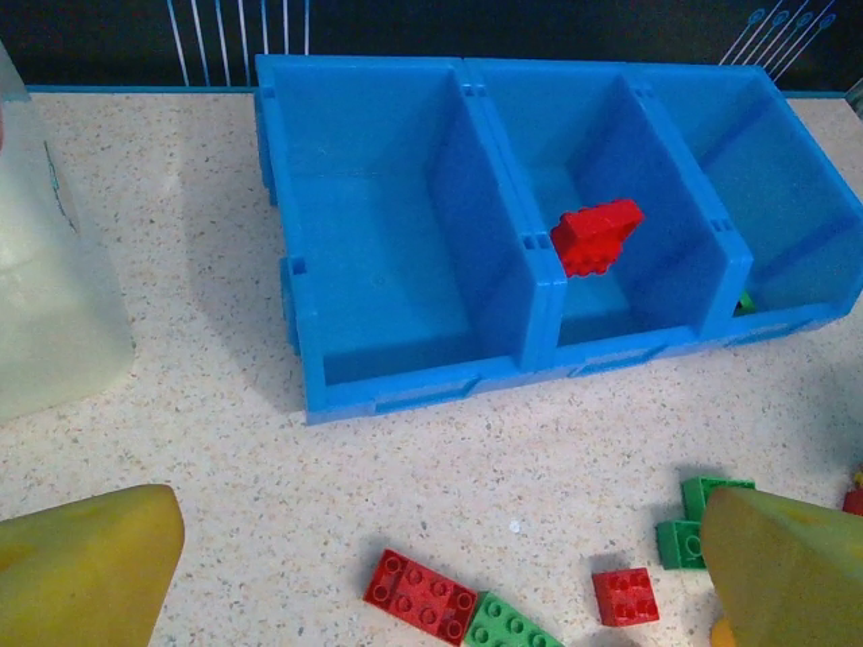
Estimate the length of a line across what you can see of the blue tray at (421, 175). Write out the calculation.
Physical size: about 24.7 cm
Edge pixels: (541, 62), (591, 372)
Apparent size = sqrt((591 - 541)^2 + (372 - 62)^2) = 314 px
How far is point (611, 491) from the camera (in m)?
0.386
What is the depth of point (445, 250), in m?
0.447
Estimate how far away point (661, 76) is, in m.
0.446
